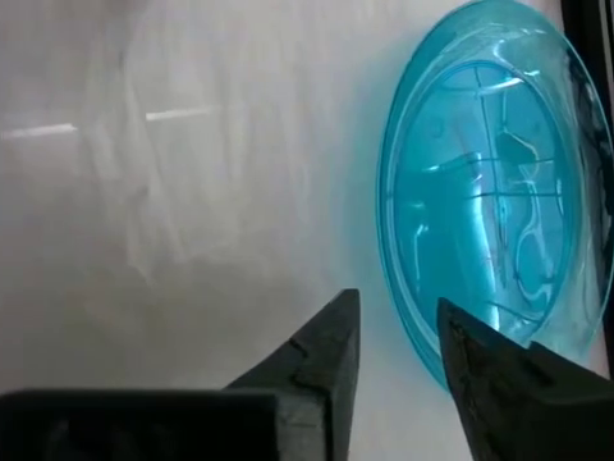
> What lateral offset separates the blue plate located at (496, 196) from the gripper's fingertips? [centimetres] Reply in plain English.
In the left-right direction, the blue plate located at (496, 196) is displaced from the claw by 4.8 centimetres to the right.
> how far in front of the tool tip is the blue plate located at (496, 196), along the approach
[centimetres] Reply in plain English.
In the gripper's forward direction, the gap from the tips to the blue plate located at (496, 196) measures 6.8 centimetres.
